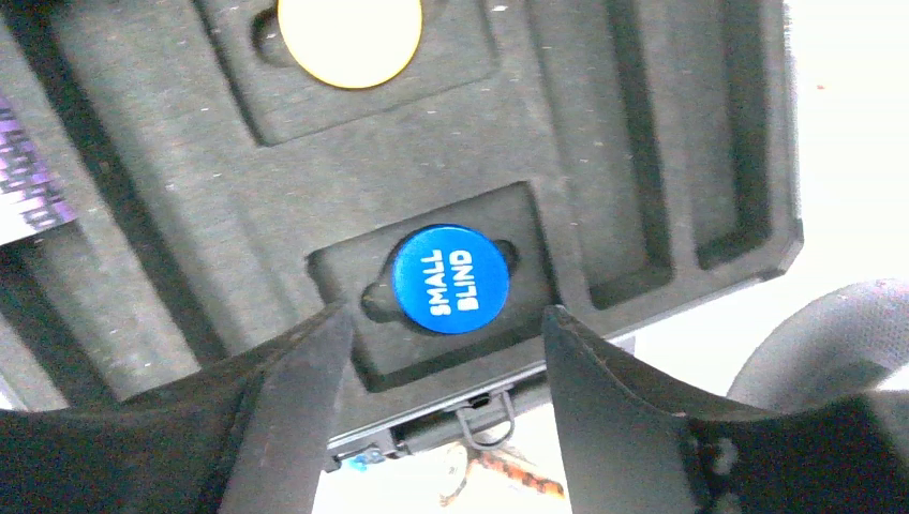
**What is the depth gap between the gripper fingertips and the blue disc, along the approach direction only? Tell me briefly.**
About 3.8 cm, forward only.

**How far across, left or right, is the purple chip roll from the jaws? Tell me briefly.**
About 12.8 cm to the left, I think.

**How far to go forward till I'm level with the purple chip roll? Tell me briefly.**
The purple chip roll: 2.1 cm.

